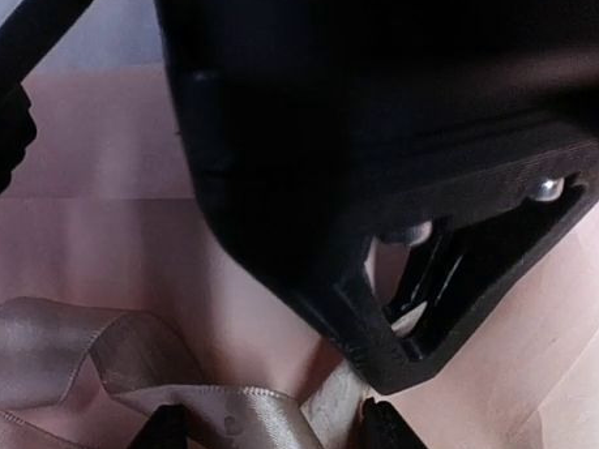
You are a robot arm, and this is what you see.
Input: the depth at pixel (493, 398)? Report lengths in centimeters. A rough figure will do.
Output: 11 centimeters.
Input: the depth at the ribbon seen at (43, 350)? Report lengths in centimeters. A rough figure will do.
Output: 11 centimeters.
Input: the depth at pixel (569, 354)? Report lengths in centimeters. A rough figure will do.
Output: 11 centimeters.
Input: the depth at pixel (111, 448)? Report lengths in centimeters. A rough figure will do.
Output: 11 centimeters.
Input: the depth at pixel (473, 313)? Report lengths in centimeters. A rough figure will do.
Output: 8 centimeters.
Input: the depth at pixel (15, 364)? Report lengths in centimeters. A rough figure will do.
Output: 11 centimeters.
